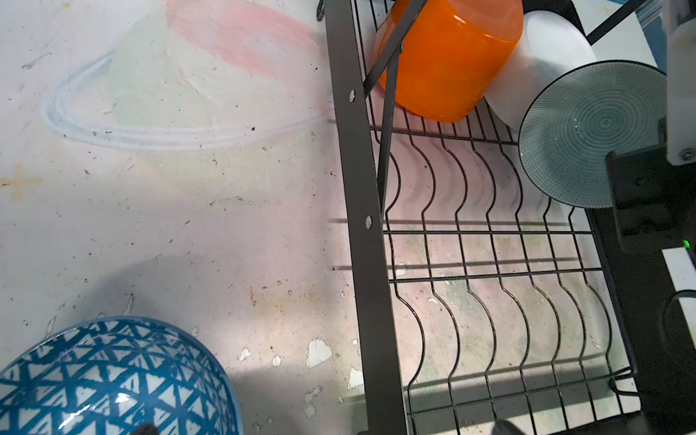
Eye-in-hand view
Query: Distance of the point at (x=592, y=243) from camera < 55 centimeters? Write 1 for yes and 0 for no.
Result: 1
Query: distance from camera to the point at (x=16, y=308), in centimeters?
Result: 18.6 centimeters
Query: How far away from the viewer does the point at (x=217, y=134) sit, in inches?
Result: 10.6 inches
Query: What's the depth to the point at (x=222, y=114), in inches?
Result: 10.9 inches
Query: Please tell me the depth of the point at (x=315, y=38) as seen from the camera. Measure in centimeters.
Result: 34.0 centimeters
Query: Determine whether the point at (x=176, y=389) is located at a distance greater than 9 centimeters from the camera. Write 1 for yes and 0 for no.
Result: 1
